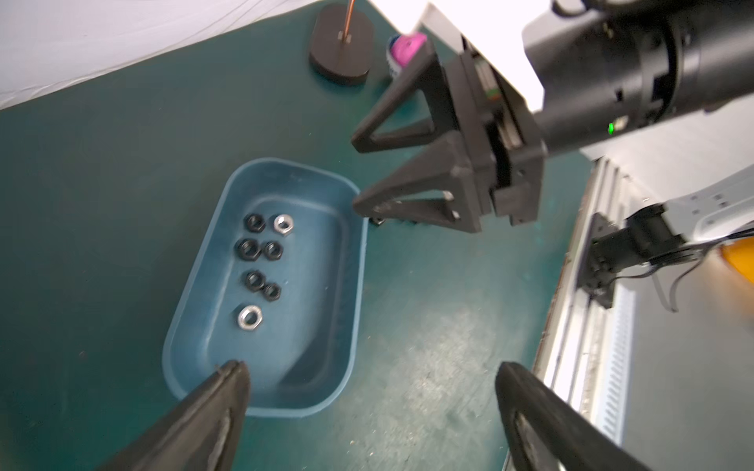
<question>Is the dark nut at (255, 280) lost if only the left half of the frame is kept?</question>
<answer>no</answer>
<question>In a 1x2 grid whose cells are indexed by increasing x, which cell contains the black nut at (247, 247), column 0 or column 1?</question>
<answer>column 0</answer>
